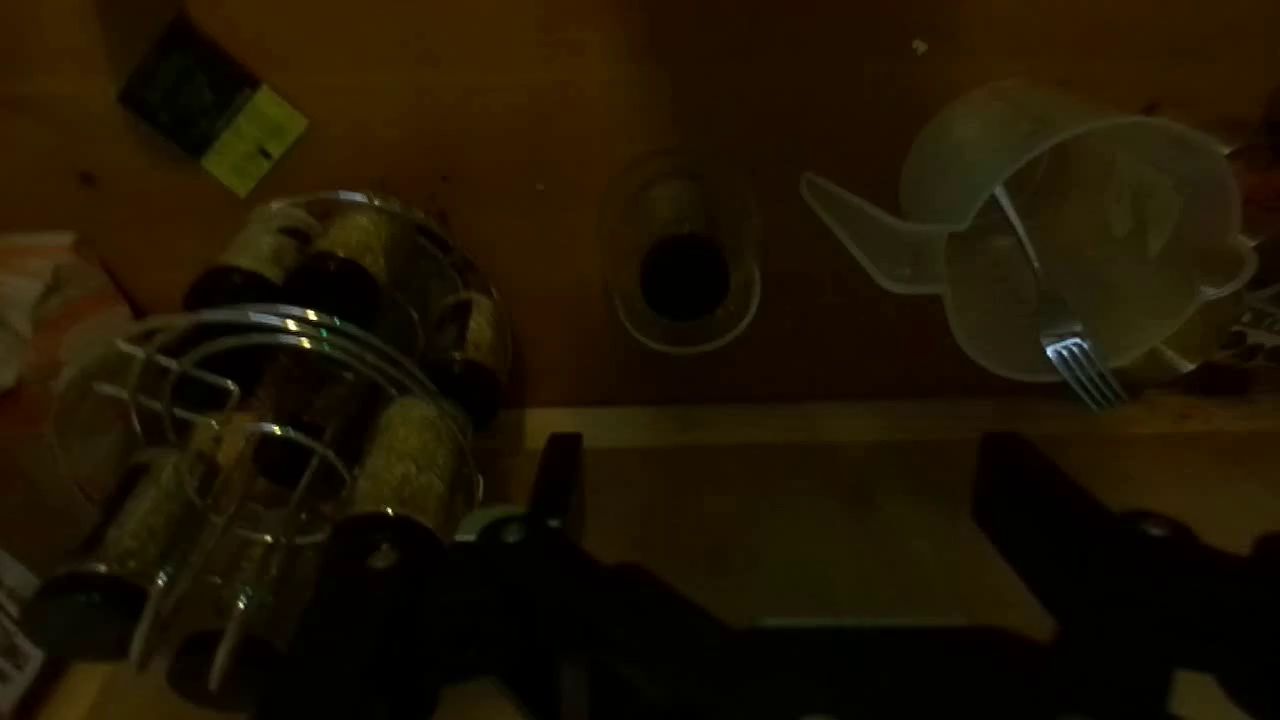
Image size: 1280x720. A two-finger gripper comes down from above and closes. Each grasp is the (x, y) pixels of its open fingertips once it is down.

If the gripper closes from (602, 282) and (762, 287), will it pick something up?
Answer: Yes

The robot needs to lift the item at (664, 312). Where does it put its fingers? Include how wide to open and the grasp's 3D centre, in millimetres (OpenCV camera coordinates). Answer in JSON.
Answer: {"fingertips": [[599, 282], [768, 257]], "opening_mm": 90, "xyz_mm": [20, -50, 389]}

